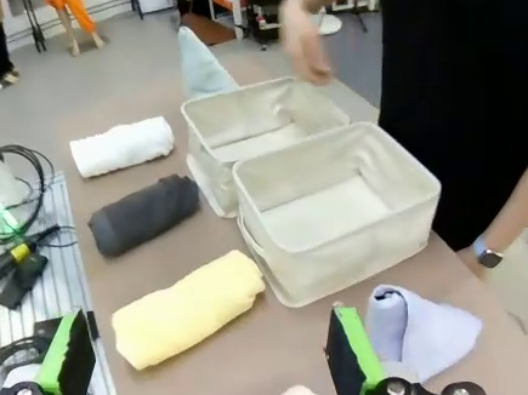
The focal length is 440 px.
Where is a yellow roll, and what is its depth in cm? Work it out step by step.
Location: (171, 319)
Edge pixels: (116, 348), (260, 273)
Size in the image = sqrt((260 - 116)**2 + (348 - 273)**2) = 162 px
Physical size ~ 23.8 cm
Depth = focal length * physical size / size in the image = 440 * 23.8 / 162 = 64.6 cm
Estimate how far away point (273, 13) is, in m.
3.327
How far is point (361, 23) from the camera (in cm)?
348.7
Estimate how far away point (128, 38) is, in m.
3.774
